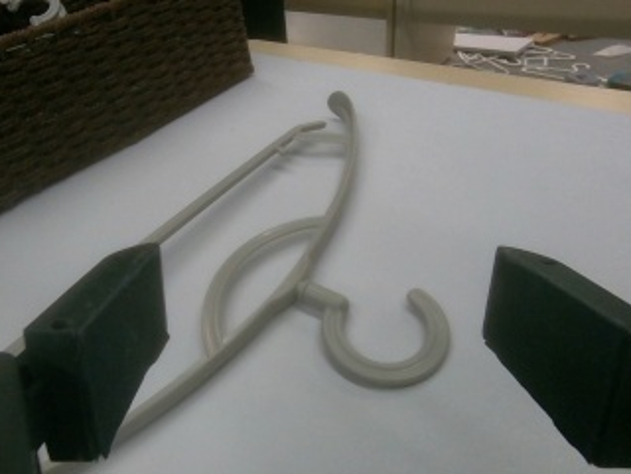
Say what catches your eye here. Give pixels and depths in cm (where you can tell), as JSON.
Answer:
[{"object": "basket", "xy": [46, 97], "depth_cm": 33.4}, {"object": "hanger", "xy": [332, 228]}]

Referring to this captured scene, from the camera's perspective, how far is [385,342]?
219 mm

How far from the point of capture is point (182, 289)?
258 millimetres

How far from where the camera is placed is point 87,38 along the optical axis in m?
0.345

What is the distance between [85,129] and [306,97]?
217 millimetres

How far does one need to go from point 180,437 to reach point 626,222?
27.9 centimetres

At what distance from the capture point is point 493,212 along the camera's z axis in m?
0.287

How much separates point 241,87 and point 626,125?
364 mm

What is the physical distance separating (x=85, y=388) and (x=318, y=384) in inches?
6.02

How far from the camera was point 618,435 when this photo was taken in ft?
0.238

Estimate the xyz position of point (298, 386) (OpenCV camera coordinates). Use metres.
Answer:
(-0.008, 0.071, 0.205)

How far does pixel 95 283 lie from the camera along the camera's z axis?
0.076 meters

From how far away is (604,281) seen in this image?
9.34 inches

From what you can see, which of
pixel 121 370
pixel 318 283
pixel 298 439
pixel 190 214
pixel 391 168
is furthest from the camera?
pixel 391 168

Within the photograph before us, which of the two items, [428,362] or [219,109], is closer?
[428,362]

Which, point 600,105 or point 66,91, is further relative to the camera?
point 600,105

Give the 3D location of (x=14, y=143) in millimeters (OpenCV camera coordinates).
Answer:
(-243, -76, 327)

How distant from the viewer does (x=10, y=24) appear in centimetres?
49.1
